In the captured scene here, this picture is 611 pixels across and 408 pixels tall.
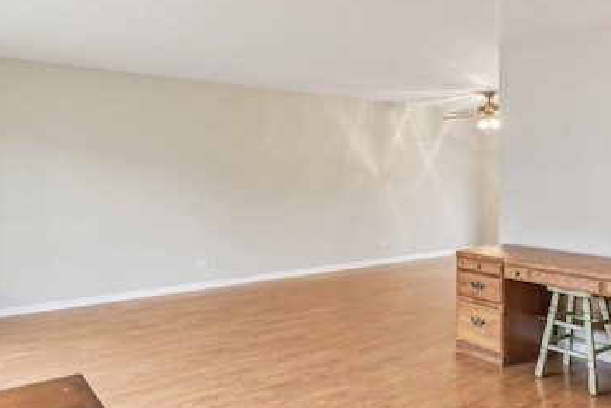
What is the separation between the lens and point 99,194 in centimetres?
561

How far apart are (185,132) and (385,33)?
2876 millimetres

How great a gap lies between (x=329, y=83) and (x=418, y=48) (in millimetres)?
1872

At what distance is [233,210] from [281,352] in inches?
109

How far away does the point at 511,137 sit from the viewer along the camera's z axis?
4.35m

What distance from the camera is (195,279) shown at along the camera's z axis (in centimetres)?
629

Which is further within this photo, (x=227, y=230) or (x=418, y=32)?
(x=227, y=230)

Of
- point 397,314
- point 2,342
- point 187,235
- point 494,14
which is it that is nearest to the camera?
point 494,14

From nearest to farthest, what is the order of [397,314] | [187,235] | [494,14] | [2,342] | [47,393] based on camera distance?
1. [47,393]
2. [494,14]
3. [2,342]
4. [397,314]
5. [187,235]

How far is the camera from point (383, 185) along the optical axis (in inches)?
314

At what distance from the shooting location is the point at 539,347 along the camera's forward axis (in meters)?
3.97

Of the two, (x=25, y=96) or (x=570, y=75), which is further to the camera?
(x=25, y=96)

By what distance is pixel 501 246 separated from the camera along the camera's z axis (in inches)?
167

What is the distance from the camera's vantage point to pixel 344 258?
7.59 metres

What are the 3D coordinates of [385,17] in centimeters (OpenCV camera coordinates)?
(58, -134, 376)

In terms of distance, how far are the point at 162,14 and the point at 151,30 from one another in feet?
1.49

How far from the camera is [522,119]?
4265 millimetres

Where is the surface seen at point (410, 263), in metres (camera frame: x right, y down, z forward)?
(1.59, 0.90, 7.97)

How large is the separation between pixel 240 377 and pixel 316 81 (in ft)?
12.5

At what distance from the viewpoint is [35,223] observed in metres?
5.29

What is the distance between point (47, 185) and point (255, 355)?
2909 mm

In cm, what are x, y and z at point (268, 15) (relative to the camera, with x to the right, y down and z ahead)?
(-26, -134, 373)

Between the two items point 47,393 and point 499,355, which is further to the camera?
point 499,355
